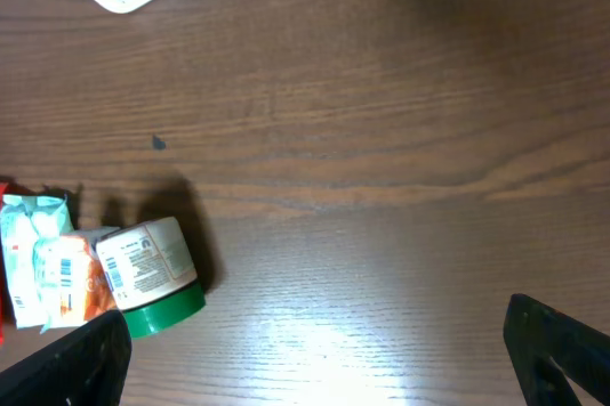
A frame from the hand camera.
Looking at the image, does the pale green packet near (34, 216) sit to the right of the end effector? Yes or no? no
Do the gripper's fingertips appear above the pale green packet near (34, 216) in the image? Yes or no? no
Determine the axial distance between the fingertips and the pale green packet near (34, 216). 22.9 cm
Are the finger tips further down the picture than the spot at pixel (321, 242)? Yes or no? yes
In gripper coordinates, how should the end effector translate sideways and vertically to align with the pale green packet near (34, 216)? 25.4 cm to the left / 8.5 cm down
